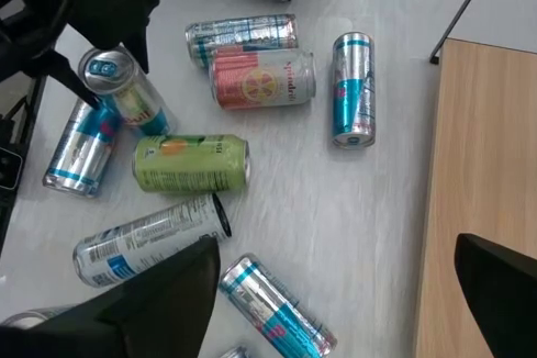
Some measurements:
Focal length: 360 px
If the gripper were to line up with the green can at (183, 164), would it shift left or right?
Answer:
left
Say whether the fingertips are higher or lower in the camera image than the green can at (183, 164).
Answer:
lower
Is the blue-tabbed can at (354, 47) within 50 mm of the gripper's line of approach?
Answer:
no
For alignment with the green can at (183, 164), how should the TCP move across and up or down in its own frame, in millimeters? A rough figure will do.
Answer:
left: 138 mm, down: 46 mm
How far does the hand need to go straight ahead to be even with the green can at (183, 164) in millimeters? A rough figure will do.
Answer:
274 mm
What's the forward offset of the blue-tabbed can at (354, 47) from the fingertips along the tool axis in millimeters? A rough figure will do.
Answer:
375 mm
